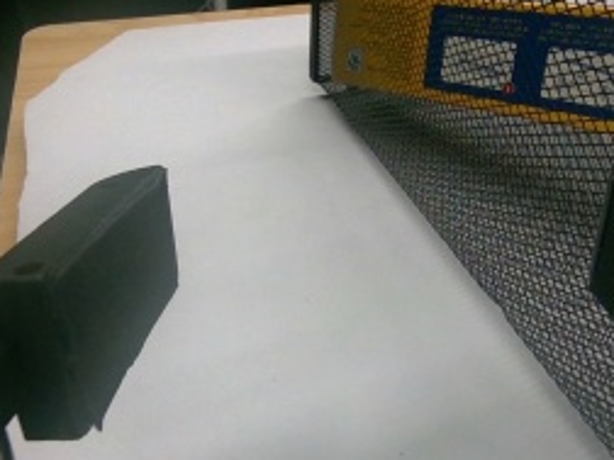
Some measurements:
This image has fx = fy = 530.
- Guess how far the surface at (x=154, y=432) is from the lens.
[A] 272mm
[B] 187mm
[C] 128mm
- B
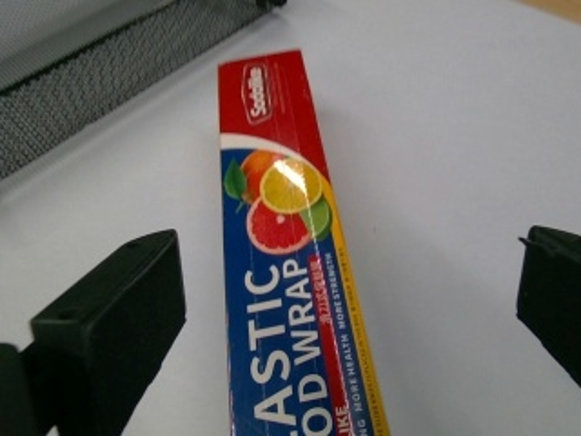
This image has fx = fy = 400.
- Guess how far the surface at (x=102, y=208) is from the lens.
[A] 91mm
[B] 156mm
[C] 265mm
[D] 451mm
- C
